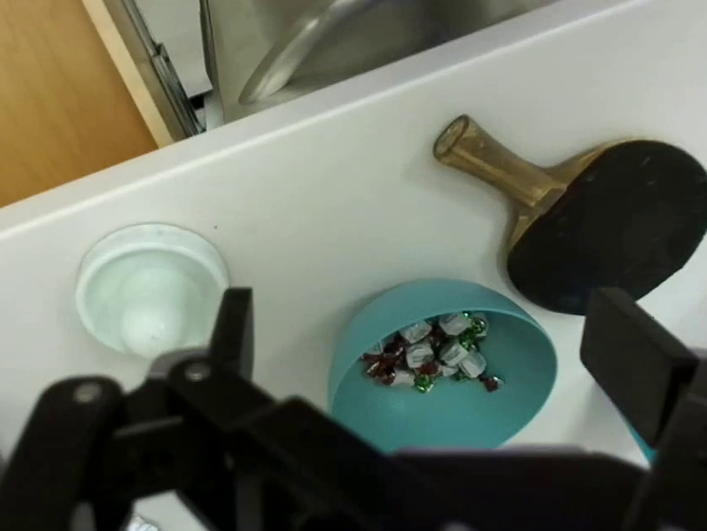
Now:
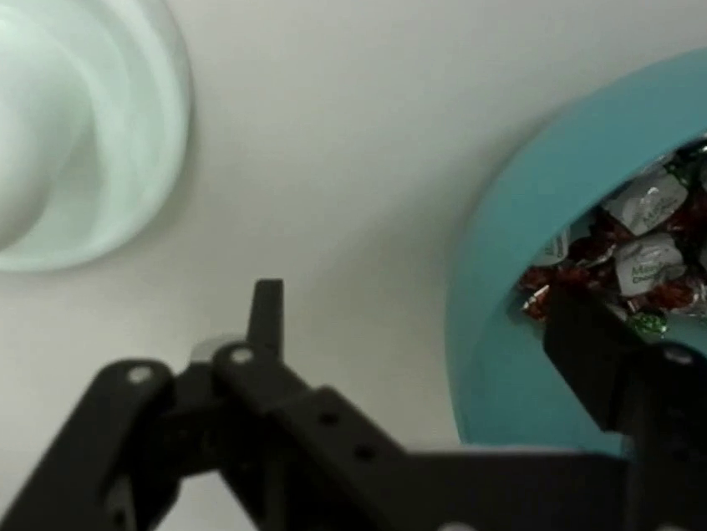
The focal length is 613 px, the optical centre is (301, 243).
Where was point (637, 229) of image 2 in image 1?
[411, 341]
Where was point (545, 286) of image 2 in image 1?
[377, 362]
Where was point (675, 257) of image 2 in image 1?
[430, 352]
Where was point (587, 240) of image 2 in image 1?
[392, 344]
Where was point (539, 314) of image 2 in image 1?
[374, 375]
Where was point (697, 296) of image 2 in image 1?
[439, 369]
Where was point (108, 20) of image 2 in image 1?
[204, 271]
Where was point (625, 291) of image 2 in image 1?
[410, 366]
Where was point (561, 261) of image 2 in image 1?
[381, 353]
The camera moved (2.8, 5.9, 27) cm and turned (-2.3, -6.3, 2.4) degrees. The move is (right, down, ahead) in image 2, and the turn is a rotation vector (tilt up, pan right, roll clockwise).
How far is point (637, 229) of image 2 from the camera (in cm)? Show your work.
In image 1: (411, 341)
Lens distortion: small
Corrected for the turn = (411, 341) rotated by (2.3, 6.3, -2.4) degrees = (485, 312)
Shift in x = 485 - 637 = -152 px
Pixels from centre = 485 - 301 = 184 px
Depth = (focal length × move right - pixels from centre × move ahead) / shift = (613 × 2.8 - 184 × 27) / (-152) = (1716.4 - 4968) / (-152) = -3251.6 / (-152) = 21.4 cm
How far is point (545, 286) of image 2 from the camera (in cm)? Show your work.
In image 1: (377, 362)
Lens distortion: small
Corrected for the turn = (377, 362) rotated by (2.3, 6.3, -2.4) degrees = (450, 334)
Shift in x = 450 - 545 = -95 px
Pixels from centre = 450 - 301 = 149 px
Depth = (focal length × move right - pixels from centre × move ahead) / shift = (613 × 2.8 - 149 × 27) / (-95) = (1716.4 - 4023) / (-95) = -2306.6 / (-95) = 24.3 cm
